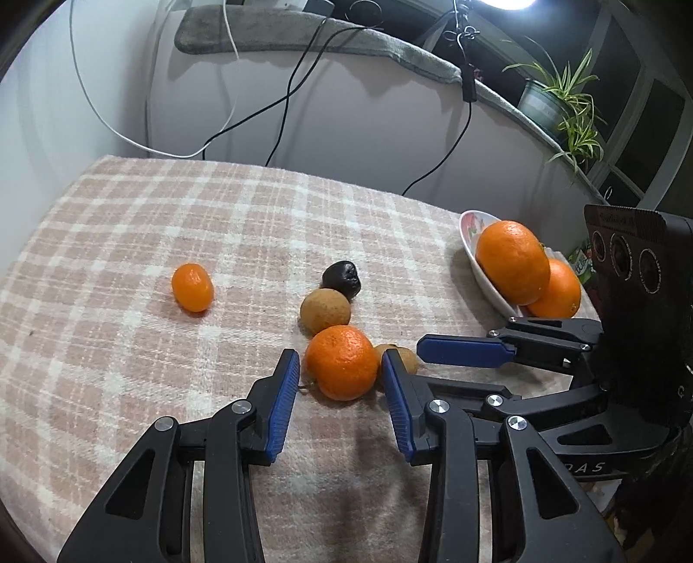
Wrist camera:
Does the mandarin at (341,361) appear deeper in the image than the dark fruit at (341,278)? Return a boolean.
false
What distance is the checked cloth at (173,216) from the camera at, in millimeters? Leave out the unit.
173
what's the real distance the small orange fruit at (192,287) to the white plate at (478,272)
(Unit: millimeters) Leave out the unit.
203
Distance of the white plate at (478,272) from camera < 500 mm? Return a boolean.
true
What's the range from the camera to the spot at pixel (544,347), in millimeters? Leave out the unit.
113
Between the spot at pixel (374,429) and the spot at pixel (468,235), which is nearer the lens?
spot at pixel (374,429)
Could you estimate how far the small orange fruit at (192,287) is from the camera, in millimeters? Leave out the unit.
126
